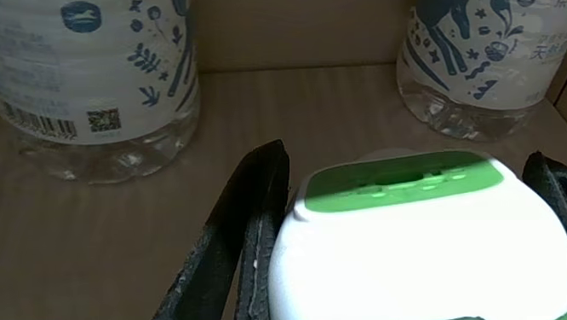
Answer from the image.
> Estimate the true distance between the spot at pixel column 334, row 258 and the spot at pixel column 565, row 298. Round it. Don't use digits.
Four centimetres
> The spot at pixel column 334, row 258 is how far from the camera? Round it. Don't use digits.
Nine centimetres
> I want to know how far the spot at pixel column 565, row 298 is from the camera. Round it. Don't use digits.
Eight centimetres
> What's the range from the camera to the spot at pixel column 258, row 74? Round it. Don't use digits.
Twenty-five centimetres
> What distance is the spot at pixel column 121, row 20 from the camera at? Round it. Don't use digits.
Sixteen centimetres
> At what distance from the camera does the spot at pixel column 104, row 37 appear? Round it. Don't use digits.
Sixteen centimetres
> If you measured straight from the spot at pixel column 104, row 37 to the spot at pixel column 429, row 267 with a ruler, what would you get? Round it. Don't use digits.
Twelve centimetres
